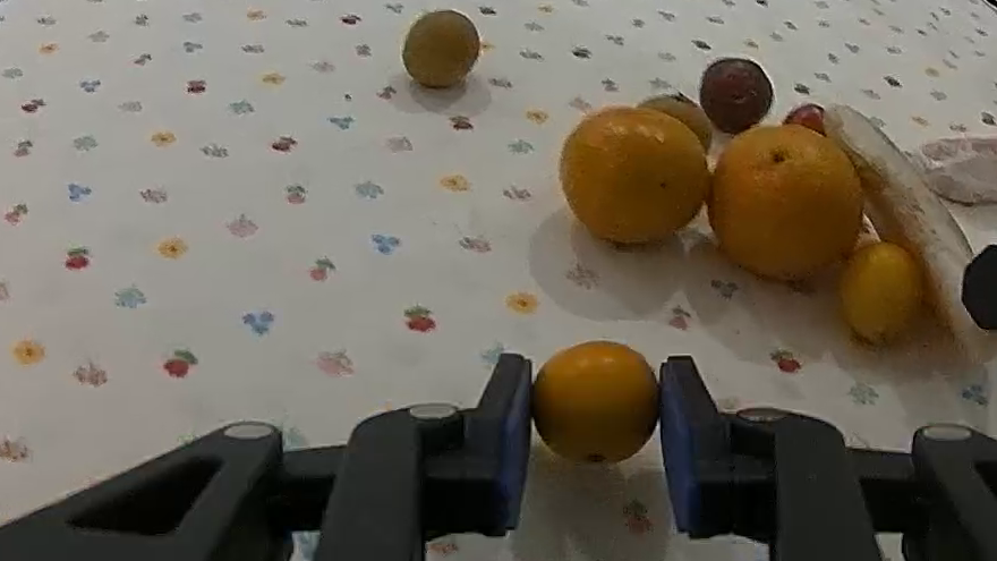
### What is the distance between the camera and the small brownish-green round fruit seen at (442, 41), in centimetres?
27.1

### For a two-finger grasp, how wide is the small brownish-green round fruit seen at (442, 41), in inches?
1.0

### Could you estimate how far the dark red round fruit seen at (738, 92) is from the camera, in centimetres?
28.5

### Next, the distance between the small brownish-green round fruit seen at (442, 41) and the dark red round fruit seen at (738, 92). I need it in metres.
0.101

